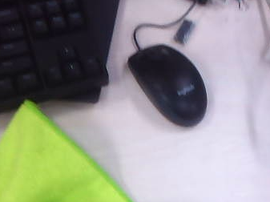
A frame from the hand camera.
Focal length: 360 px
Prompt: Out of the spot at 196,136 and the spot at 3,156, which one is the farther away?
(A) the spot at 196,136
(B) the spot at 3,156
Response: A

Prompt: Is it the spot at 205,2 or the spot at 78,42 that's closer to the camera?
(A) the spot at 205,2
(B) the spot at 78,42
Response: B

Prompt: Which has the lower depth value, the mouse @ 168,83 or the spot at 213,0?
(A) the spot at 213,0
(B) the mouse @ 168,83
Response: B

